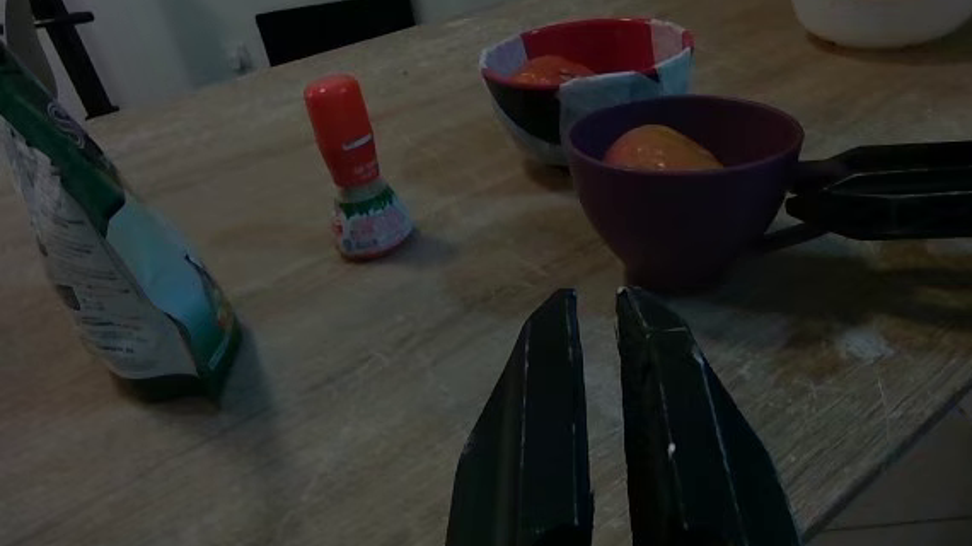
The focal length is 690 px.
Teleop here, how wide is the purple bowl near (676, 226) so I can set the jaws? 8.4 centimetres.
